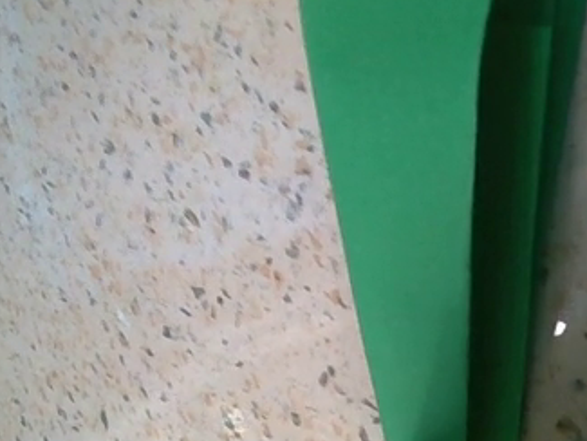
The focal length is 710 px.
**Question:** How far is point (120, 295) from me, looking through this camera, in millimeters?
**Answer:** Approximately 163 millimeters

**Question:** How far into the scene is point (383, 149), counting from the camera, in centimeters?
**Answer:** Approximately 9.0 centimeters

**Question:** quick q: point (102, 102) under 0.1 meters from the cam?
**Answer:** No

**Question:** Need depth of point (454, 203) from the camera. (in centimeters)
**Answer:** Approximately 8.3 centimeters

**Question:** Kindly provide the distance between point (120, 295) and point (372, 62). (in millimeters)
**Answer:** Approximately 96 millimeters

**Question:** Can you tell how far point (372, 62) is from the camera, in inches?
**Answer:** Approximately 3.5 inches

